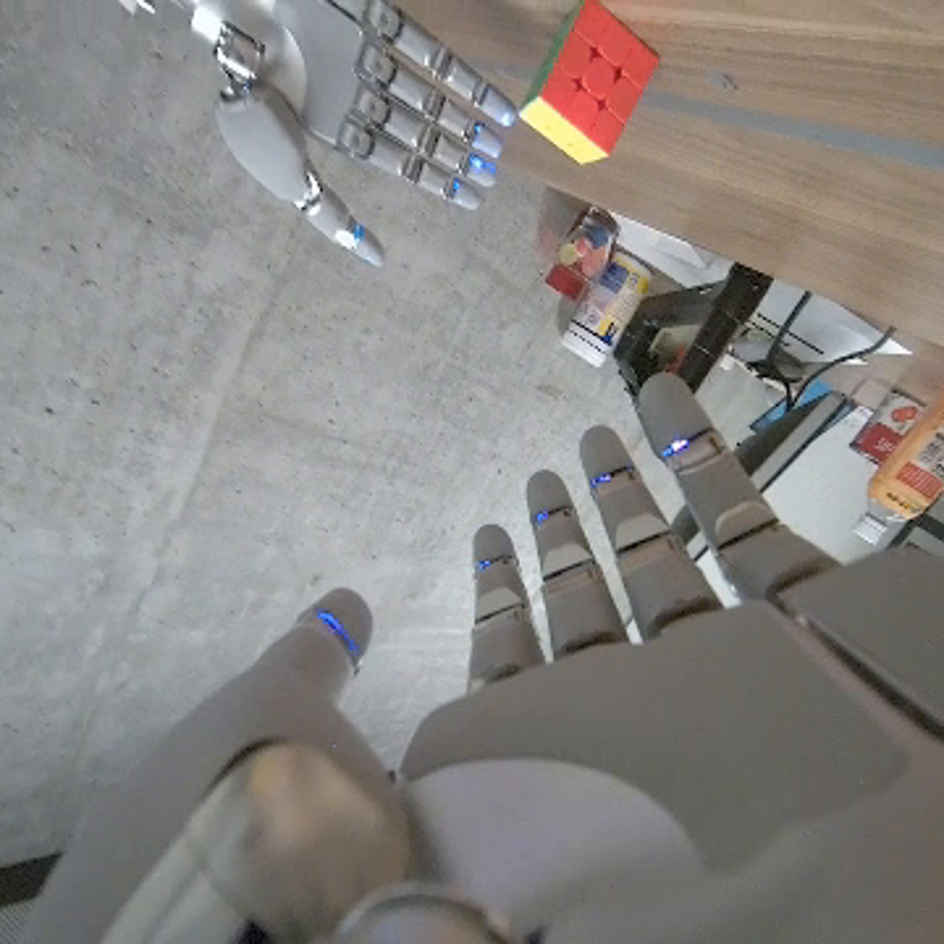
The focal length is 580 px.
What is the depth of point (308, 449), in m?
1.03
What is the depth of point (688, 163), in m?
0.45
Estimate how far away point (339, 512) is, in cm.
115.4
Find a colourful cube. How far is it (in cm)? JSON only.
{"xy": [588, 77], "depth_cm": 34.0}
